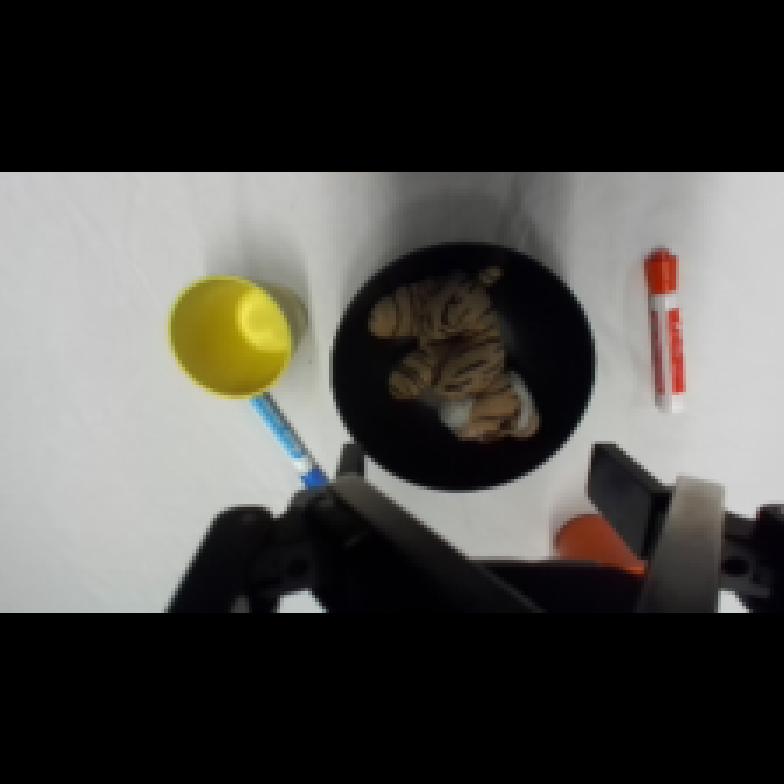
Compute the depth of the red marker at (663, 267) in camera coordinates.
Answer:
around 30.1 centimetres
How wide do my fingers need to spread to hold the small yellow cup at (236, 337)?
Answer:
around 9.4 centimetres
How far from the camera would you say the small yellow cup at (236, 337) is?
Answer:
around 33.5 centimetres
